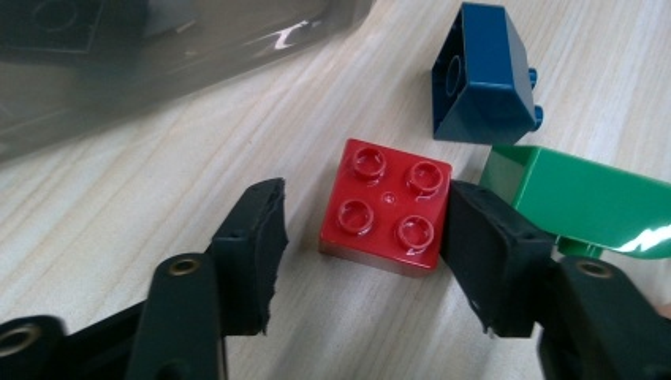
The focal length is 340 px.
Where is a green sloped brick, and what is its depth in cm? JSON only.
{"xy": [578, 203], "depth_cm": 8.4}
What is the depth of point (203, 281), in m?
0.06
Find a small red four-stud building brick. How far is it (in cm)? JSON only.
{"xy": [388, 208], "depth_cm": 8.6}
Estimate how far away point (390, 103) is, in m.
0.13
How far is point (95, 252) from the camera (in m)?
0.11
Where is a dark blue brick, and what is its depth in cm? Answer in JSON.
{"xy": [478, 75], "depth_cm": 9.7}
